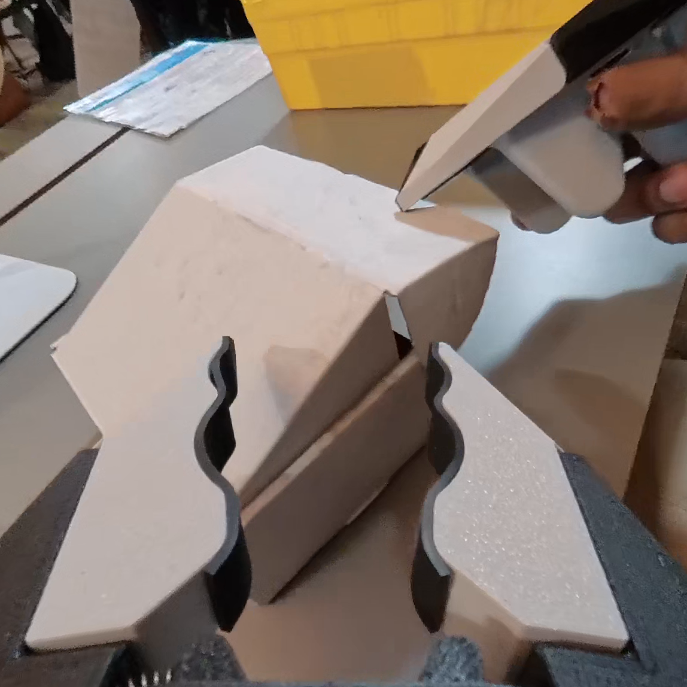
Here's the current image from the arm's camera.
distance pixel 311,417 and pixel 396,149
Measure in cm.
Around 30.9 centimeters.
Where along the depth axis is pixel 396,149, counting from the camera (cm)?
Around 40.0 centimeters.
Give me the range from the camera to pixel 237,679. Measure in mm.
Around 55 millimeters.
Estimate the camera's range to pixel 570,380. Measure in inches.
Around 8.4 inches.
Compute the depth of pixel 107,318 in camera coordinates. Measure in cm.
Around 19.8 centimeters.
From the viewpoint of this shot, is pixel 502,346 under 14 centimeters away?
No.
